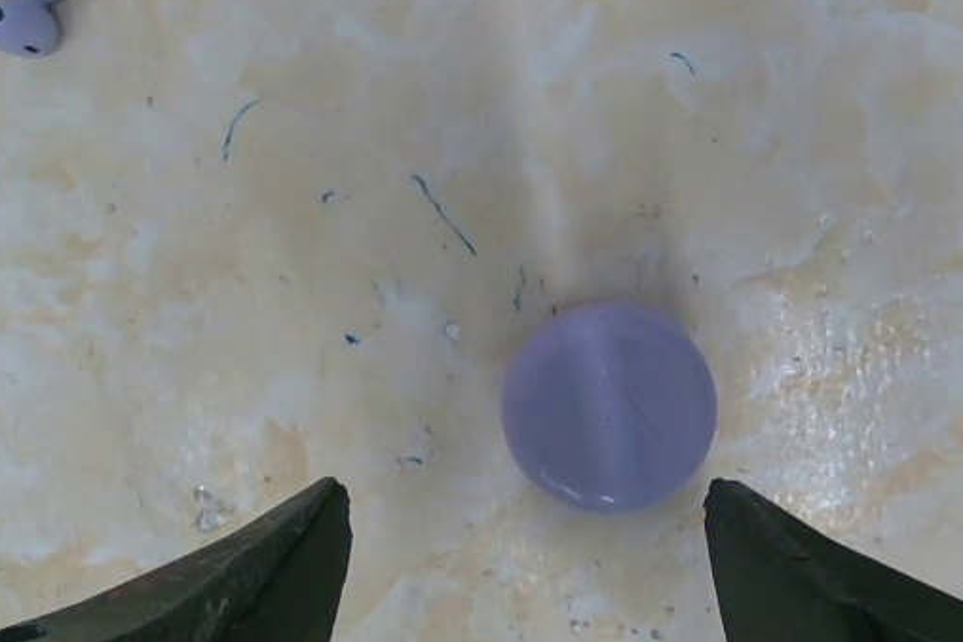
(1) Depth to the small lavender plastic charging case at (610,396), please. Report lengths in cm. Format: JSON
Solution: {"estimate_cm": 17.0}
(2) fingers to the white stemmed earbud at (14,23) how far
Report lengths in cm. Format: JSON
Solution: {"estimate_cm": 15.9}
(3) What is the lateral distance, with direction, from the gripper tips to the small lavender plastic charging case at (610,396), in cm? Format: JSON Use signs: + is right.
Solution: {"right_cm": 1.7}
